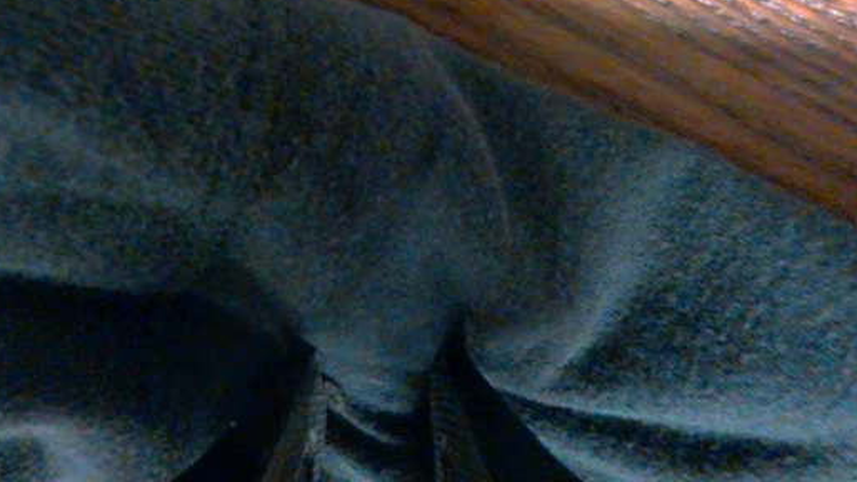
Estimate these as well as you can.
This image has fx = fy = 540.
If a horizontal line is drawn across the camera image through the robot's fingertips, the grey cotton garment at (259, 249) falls above it.
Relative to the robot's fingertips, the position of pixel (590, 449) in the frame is lower.
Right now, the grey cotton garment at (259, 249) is 1.2 inches from the gripper tips.
